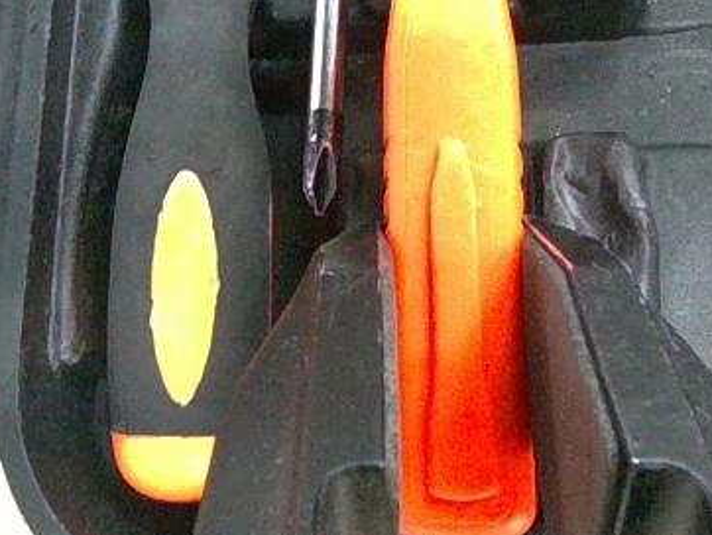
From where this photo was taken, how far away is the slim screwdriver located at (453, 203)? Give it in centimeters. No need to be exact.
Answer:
Approximately 9 cm
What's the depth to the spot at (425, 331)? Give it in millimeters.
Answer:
Approximately 90 mm
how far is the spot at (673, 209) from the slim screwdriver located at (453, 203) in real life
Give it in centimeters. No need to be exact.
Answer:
Approximately 4 cm
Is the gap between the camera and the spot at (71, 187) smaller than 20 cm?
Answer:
Yes
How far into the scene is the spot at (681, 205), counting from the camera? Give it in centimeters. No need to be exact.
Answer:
Approximately 11 cm
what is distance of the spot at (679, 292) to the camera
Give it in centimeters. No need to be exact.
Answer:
Approximately 11 cm
